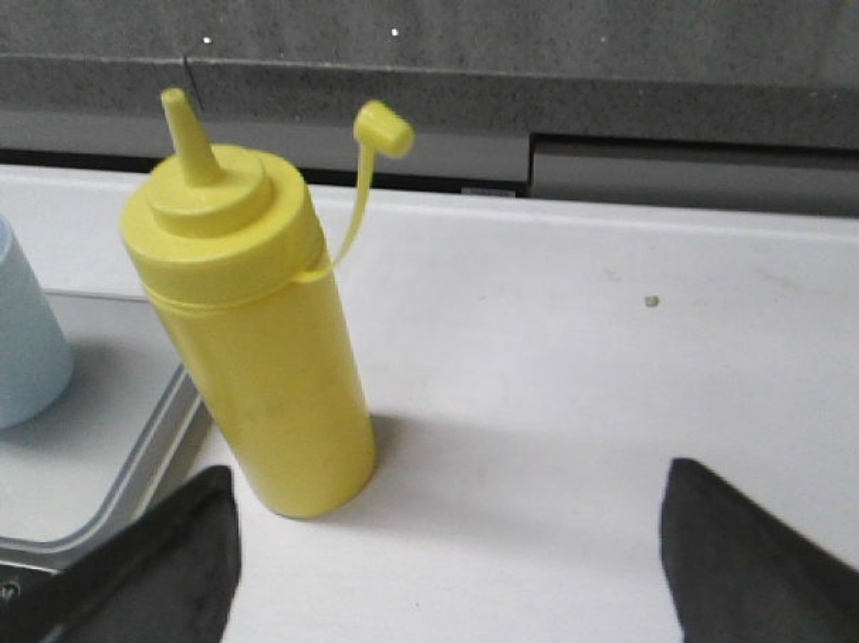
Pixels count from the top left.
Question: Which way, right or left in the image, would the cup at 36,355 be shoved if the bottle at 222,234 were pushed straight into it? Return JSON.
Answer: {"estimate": "left"}

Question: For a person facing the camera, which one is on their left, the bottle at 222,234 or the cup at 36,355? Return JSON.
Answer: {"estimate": "the bottle"}

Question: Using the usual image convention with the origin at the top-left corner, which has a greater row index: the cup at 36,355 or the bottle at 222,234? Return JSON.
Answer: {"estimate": "the cup"}

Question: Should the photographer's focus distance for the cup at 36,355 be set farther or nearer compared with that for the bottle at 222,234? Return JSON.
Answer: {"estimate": "farther"}

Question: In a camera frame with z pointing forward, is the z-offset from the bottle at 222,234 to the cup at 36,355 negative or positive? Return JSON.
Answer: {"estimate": "positive"}

